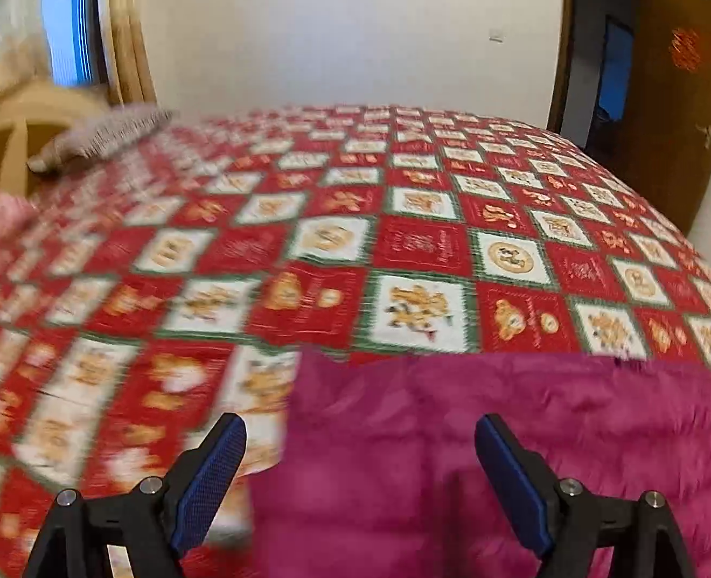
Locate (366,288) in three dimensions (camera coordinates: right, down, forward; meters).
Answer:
(0.009, 0.000, 0.275)

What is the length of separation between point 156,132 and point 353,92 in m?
1.17

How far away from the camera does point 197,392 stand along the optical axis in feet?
0.66

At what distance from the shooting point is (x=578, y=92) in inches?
108.01

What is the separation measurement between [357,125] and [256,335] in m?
0.69

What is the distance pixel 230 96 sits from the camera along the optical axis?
1.73 meters

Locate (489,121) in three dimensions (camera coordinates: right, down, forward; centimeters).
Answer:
(43.0, -56.0, 92.8)

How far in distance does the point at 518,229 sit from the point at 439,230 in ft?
0.34

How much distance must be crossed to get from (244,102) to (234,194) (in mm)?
1760

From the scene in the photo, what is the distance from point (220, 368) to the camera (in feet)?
0.71

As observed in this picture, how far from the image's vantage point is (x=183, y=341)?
23.8 cm

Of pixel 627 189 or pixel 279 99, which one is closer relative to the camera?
pixel 627 189

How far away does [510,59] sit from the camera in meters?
1.52

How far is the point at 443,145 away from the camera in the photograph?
63.1 centimetres

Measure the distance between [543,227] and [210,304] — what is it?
1.267 ft

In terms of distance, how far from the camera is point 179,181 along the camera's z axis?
51.8 cm

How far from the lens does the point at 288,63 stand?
1.62m

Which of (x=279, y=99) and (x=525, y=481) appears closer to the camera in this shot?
(x=525, y=481)

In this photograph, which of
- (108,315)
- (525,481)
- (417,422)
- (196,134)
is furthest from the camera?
(196,134)

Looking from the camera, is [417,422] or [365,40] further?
[365,40]

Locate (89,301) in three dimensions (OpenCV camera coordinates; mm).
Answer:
(-292, 4, 279)

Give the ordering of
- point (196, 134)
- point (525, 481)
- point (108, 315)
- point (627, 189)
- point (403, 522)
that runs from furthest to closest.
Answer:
1. point (196, 134)
2. point (627, 189)
3. point (108, 315)
4. point (403, 522)
5. point (525, 481)

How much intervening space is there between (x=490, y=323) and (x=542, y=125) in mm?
2225
